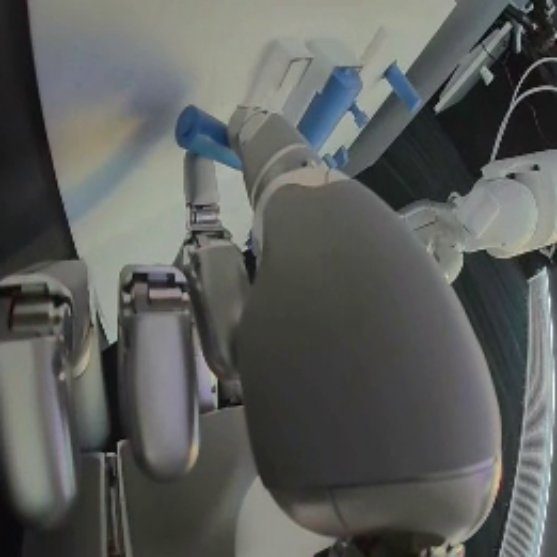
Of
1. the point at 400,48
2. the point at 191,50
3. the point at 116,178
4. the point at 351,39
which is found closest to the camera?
the point at 191,50

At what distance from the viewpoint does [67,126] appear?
81 millimetres

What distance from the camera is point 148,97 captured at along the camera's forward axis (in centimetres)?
10.0

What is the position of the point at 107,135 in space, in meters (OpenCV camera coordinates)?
(-0.071, -0.046, 0.099)

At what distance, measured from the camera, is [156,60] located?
8.9 cm

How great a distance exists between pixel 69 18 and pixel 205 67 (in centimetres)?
6.4

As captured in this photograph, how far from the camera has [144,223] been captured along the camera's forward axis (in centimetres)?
17.5

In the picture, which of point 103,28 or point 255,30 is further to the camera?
point 255,30

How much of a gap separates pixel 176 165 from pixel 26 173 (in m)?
0.083

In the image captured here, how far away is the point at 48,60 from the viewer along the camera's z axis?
2.28 inches

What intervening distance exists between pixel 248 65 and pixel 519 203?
0.383 m

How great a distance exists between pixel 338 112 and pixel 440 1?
0.606ft

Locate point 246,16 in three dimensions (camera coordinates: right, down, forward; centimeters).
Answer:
(-1.3, -8.8, 9.9)

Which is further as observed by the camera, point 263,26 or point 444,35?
point 444,35

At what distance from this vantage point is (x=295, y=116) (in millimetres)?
170

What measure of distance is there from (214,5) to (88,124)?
6.1cm

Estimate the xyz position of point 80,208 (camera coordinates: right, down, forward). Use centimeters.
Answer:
(-9.7, -2.6, 11.8)

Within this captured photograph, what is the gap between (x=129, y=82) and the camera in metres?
0.088

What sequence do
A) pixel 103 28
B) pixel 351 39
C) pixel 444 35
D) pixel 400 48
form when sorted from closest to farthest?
1. pixel 103 28
2. pixel 351 39
3. pixel 400 48
4. pixel 444 35

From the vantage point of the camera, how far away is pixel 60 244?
0.427 ft

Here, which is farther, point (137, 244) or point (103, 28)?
point (137, 244)

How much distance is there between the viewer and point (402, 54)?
0.796 ft

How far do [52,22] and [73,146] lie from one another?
1.79 inches
